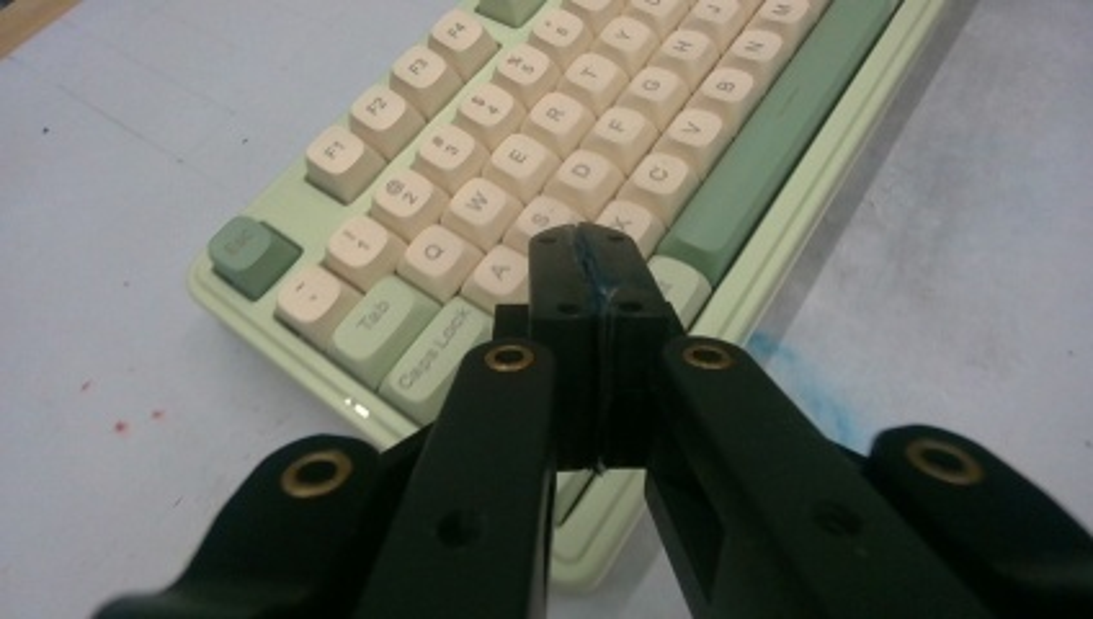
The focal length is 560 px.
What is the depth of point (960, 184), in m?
0.170
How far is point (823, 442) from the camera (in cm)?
6.3
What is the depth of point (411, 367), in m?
0.136
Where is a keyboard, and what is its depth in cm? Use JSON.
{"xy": [666, 119], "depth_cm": 16.5}
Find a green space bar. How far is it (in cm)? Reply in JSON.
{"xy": [715, 225], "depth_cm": 14.4}
